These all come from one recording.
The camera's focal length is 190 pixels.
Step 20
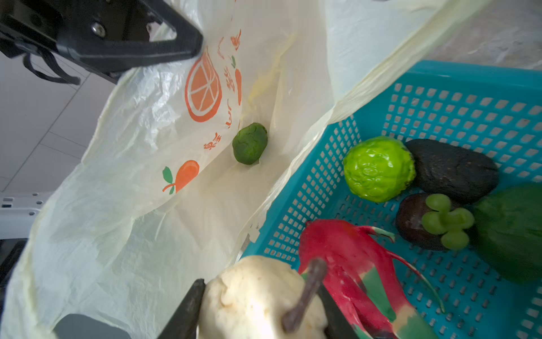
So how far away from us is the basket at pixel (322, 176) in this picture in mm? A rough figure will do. Around 245 millimetres
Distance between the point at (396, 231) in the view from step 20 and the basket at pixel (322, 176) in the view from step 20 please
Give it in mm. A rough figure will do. Around 115 millimetres
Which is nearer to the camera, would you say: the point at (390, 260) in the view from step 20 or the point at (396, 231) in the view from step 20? The point at (390, 260) in the view from step 20
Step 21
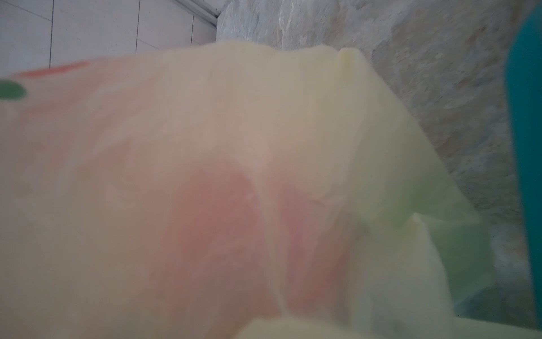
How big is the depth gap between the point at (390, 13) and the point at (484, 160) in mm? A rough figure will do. Around 54 millimetres
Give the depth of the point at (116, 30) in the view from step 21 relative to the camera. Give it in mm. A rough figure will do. Around 422 millimetres
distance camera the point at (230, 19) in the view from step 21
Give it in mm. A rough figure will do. Around 469 millimetres
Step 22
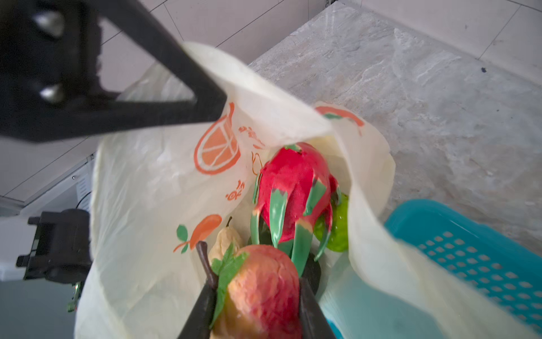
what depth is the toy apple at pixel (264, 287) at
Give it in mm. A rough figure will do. Around 70 millimetres
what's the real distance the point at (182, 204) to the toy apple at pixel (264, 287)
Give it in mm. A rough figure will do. Around 120 millimetres
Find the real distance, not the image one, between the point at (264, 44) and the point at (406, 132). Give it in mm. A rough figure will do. Around 452 millimetres
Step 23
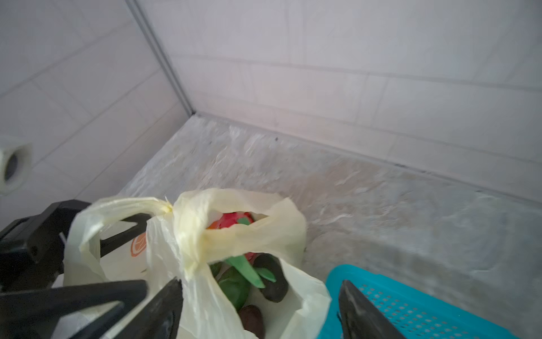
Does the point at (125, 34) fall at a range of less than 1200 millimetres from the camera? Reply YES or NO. YES
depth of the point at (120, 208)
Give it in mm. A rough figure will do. Around 174 millimetres
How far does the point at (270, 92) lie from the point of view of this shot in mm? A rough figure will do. Around 527 millimetres
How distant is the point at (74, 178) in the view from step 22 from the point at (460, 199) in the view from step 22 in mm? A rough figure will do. Around 818 millimetres
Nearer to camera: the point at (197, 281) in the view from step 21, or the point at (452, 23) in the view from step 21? The point at (197, 281) in the view from step 21
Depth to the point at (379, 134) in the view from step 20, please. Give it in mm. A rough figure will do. Around 273 millimetres
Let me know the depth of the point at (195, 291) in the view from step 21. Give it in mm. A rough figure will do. Around 77 millimetres
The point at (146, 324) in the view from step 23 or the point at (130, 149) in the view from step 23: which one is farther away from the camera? The point at (130, 149) in the view from step 23
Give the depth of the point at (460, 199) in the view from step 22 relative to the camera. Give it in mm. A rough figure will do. Around 281 millimetres
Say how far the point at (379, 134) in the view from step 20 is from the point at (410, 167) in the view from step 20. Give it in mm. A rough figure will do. Around 78 millimetres
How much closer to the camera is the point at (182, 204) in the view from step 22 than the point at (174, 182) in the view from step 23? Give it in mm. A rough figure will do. 395 millimetres
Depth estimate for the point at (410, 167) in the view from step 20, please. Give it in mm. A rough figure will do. Around 210 millimetres
